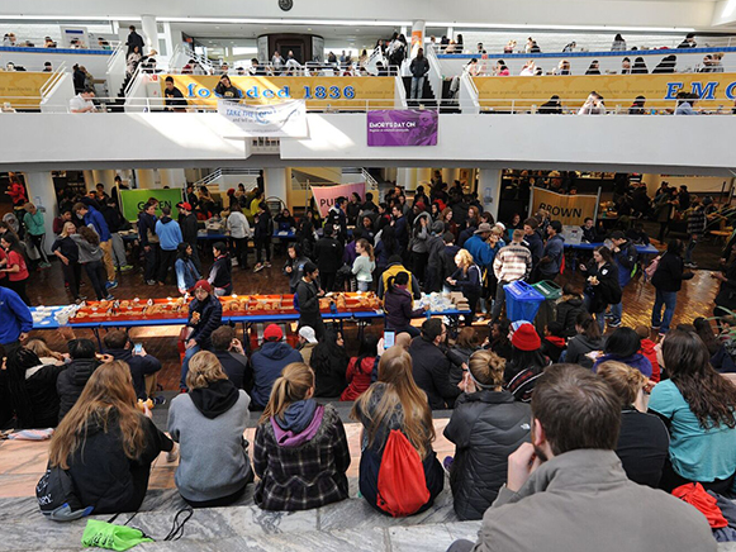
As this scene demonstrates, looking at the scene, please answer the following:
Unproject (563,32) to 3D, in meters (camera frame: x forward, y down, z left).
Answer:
(22.21, -10.93, -8.72)

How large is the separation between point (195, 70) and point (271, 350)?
12901 mm

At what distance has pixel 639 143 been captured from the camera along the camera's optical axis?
11.6 meters

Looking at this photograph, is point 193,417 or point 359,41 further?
point 359,41

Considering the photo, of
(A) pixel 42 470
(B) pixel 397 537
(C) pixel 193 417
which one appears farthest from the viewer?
(A) pixel 42 470

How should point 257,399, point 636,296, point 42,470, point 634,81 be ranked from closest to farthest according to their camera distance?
point 42,470 → point 257,399 → point 636,296 → point 634,81

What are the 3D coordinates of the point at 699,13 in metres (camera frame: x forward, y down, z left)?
(20.88, -10.99, -13.85)

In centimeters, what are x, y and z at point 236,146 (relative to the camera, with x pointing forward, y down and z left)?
(1206, -322, 327)

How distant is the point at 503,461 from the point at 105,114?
1194cm

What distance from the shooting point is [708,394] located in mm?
2997

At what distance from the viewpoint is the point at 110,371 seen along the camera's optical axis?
2.99m

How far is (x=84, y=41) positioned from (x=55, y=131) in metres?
10.1

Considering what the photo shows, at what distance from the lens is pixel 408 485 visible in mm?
2930

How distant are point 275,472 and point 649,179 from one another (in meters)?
21.1

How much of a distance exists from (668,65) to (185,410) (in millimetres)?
17599

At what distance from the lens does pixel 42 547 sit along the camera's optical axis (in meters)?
2.62

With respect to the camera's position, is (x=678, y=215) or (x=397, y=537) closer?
(x=397, y=537)

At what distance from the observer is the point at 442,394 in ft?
16.6

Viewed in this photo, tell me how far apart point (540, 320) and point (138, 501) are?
19.0 feet

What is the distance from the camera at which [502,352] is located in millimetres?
5681

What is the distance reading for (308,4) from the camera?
63.4 ft

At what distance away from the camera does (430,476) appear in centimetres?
310

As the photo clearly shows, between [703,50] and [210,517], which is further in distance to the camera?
[703,50]
